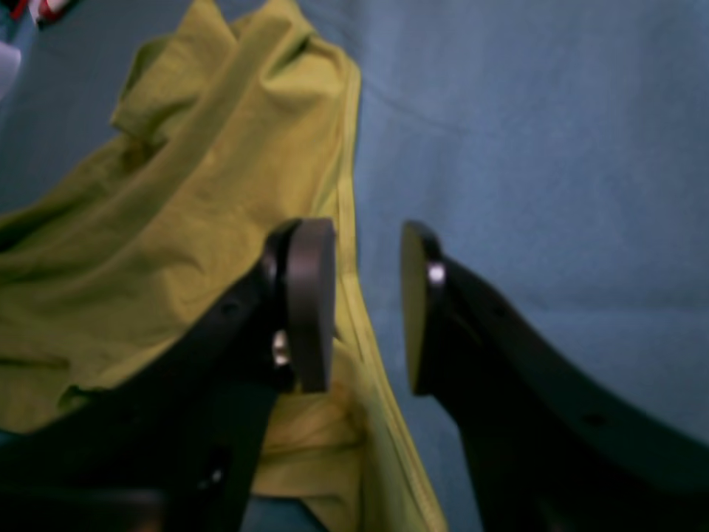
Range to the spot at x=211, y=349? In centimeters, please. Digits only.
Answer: 7.0
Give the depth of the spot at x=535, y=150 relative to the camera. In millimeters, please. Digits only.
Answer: 184
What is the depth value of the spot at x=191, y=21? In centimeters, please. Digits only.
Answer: 28.6
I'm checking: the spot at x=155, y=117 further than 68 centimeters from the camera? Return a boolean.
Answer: False
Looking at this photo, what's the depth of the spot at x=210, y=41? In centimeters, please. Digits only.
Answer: 28.3
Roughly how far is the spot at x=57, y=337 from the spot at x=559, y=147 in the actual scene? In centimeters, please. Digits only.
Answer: 33.7
